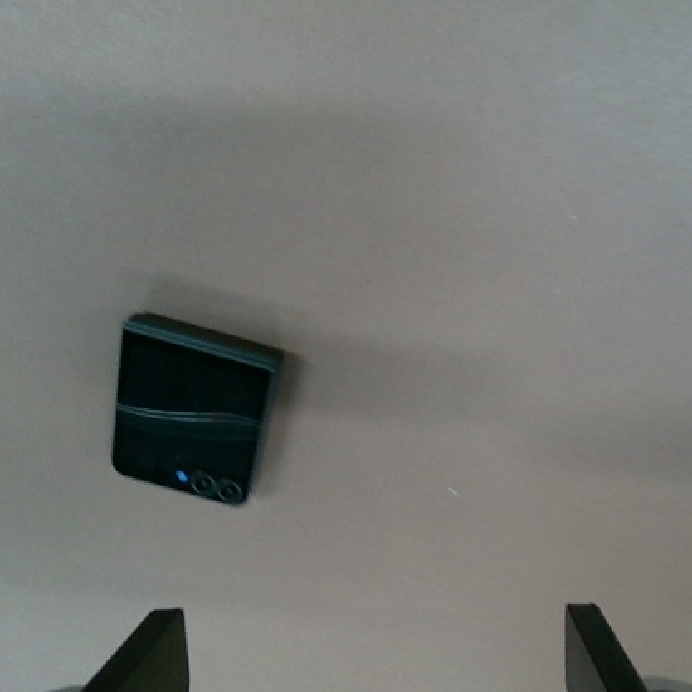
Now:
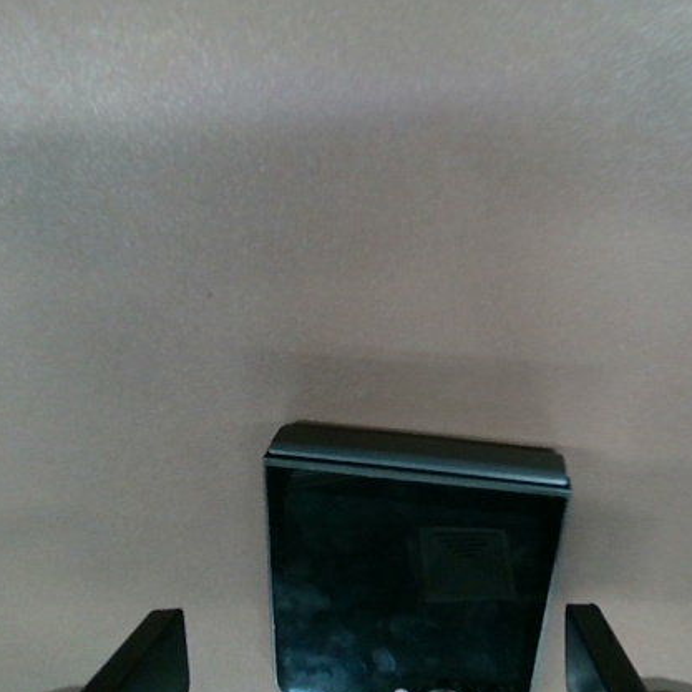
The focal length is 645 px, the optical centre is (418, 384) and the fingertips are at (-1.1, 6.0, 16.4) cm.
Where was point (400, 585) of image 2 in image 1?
[187, 407]
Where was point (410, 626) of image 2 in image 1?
[191, 434]
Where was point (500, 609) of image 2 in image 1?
[239, 429]
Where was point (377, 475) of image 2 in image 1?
[183, 345]
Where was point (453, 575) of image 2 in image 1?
[215, 404]
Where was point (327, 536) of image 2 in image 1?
[152, 374]
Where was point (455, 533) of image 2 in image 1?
[217, 382]
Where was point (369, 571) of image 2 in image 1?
[172, 398]
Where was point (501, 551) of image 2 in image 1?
[240, 394]
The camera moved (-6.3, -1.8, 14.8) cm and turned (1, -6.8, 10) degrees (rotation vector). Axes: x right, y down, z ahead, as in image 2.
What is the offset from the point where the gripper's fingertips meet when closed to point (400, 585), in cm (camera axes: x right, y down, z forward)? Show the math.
In image 1: (187, 407)
Lens distortion: small
Corrected for the turn = (187, 407) rotated by (-1, 6.8, -10) degrees = (278, 449)
Shift in y = 449 − 585 = -136 px
Pixels from centre = 449 − 384 = 65 px
Depth = (focal length × move down − pixels from centre × move ahead) / shift = (645 × (-1.8) − 65 × 14.8) / (-136) = (-1161 − 962) / (-136) = -2123 / (-136) = 15.6 cm
Right of the camera = (x − centre x) × depth / focal length = (400 − 418) × 15.6 / 645 = -0.4 cm
Down from the camera = (y − centre y) × depth / focal length = (585 − 384) × 15.6 / 645 = 4.9 cm
From the fingertips = (right, down, depth) − fingertips = (-0.4, 4.9, 15.6) − (-1.1, 6.0, 16.4) = (0.7, -1.1, -0.8) cm
Would closing now pinch that exact spot? maybe
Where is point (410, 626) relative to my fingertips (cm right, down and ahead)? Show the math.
In image 1: (191, 434)
Lens distortion: small
Corrected for the turn = (191, 434) rotated by (-1, 6.8, -10) degrees = (286, 474)
Shift in y = 474 − 626 = -152 px
Pixels from centre = 474 − 384 = 90 px
Depth = (focal length × move down − pixels from centre × move ahead) / shift = (645 × (-1.8) − 90 × 14.8) / (-152) = (-1161 − 1332) / (-152) = -2493 / (-152) = 16.4 cm
Right of the camera = (x − centre x) × depth / focal length = (410 − 418) × 16.4 / 645 = -0.2 cm
Down from the camera = (y − centre y) × depth / focal length = (626 − 384) × 16.4 / 645 = 6.2 cm
From the fingertips = (right, down, depth) − fingertips = (-0.2, 6.2, 16.4) − (-1.1, 6.0, 16.4) = (0.9, 0.2, 0.0) cm
Would closing now pinch that exact spot? yes
